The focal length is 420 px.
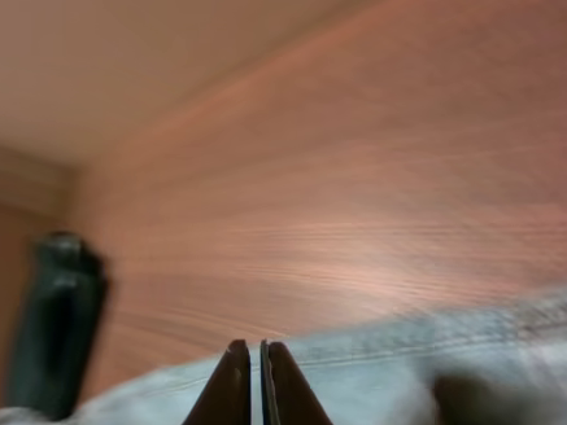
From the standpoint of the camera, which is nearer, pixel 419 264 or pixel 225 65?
pixel 419 264

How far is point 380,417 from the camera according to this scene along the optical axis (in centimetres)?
18.1

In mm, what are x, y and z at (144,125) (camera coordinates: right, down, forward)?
(-180, -113, 535)

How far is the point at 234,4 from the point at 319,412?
10.97 inches

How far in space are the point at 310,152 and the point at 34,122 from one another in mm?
520

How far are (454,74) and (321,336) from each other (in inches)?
5.62

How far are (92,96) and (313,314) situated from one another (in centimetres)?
39.0

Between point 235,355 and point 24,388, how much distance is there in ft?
1.80

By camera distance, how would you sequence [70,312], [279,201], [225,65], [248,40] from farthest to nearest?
[70,312] → [225,65] → [248,40] → [279,201]

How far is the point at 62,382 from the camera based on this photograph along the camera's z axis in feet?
1.50

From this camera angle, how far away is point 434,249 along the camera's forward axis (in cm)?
18.3

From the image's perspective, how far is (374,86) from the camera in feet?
0.78

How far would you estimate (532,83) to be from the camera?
0.17 metres

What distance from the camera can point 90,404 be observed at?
1.402 ft

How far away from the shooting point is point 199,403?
65 mm

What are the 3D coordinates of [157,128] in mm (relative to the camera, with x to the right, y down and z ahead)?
(-152, -101, 501)

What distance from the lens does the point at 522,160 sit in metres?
0.16

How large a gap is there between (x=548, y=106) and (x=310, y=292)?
138mm

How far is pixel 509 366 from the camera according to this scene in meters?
0.15

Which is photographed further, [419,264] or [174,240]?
[174,240]

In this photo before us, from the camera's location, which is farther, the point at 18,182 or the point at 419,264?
the point at 18,182

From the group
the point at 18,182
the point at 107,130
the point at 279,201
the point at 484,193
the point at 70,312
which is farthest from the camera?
the point at 18,182

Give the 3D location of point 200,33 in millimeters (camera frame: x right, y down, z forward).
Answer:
(-64, -138, 316)
